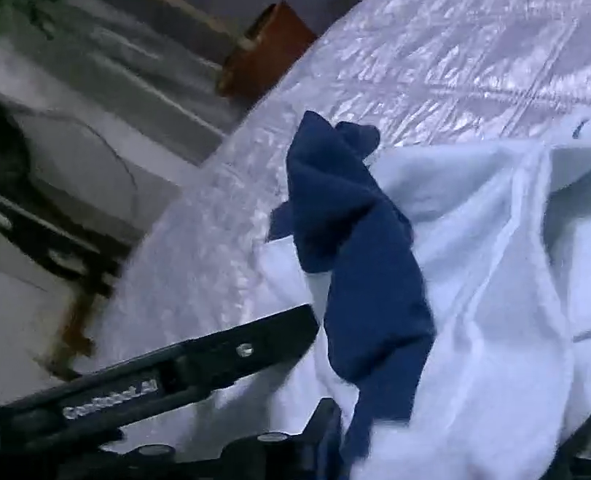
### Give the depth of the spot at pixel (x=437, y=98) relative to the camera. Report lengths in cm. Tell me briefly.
The range from the camera to the spot at pixel (x=437, y=98) is 30.6 cm.

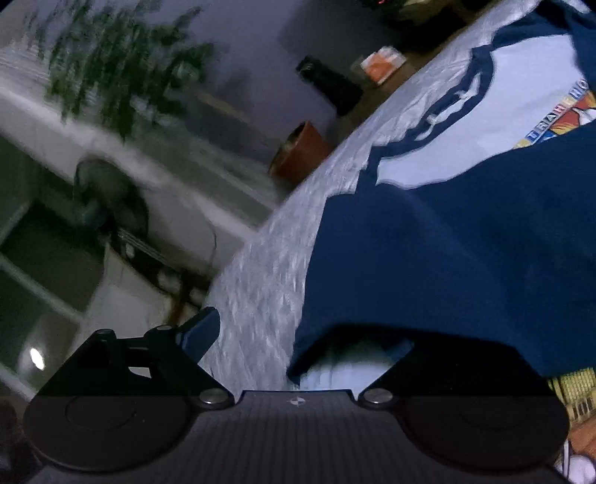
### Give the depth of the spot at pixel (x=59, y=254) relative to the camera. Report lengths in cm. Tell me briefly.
The range from the camera to the spot at pixel (x=59, y=254) is 162.9 cm.

